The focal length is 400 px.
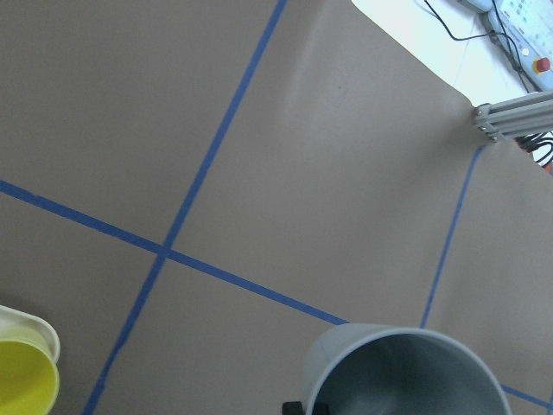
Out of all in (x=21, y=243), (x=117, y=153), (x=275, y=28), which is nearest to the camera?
(x=21, y=243)

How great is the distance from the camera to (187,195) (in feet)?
1.438

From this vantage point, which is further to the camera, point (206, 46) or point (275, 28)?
point (275, 28)

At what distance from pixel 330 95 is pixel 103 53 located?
27.4 centimetres

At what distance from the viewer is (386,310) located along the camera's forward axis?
0.566m

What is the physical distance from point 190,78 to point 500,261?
58.3cm

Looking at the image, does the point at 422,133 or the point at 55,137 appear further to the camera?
the point at 422,133

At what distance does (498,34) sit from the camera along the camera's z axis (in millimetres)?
819

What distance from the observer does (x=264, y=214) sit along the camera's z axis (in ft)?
1.575

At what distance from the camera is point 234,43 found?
465 millimetres

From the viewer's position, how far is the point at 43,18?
37.7 centimetres

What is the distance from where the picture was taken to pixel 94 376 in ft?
1.291

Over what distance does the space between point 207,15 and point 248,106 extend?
108mm

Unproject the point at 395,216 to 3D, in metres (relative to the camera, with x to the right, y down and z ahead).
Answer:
(0.169, 0.010, 0.575)

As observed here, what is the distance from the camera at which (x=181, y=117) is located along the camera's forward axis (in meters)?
0.436

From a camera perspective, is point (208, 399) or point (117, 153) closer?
point (117, 153)

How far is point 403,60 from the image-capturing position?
1.917 ft

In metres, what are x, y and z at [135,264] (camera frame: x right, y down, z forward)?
(-0.145, 0.056, 0.412)

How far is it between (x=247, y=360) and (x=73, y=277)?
8.34 inches

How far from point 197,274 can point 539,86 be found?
86.7 centimetres

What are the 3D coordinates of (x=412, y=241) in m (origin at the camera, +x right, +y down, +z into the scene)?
(0.199, 0.047, 0.590)

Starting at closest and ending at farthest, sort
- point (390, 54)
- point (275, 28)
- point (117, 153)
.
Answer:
point (117, 153) → point (275, 28) → point (390, 54)

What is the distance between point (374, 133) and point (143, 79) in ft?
1.016
